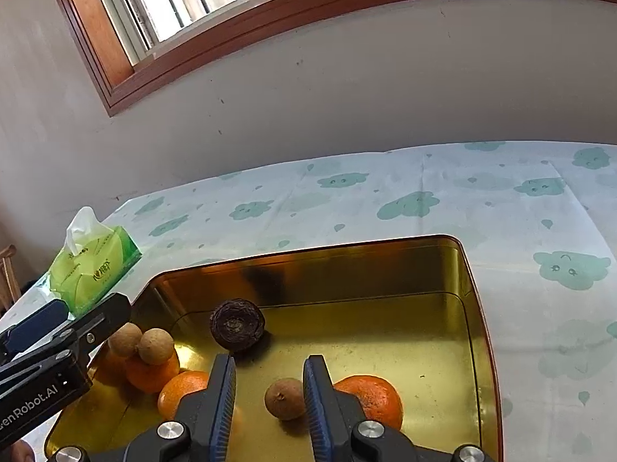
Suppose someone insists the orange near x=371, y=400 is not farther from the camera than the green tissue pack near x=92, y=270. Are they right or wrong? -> Right.
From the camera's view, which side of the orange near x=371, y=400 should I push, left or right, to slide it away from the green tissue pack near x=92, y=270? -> Left.
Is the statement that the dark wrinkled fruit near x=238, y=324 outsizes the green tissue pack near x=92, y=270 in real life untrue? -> Yes.
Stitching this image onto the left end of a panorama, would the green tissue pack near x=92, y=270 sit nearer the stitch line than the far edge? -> No.
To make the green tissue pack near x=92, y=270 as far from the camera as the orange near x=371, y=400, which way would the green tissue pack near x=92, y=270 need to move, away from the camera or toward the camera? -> Toward the camera.
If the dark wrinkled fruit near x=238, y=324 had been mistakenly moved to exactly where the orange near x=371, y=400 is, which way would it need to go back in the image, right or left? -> Left.
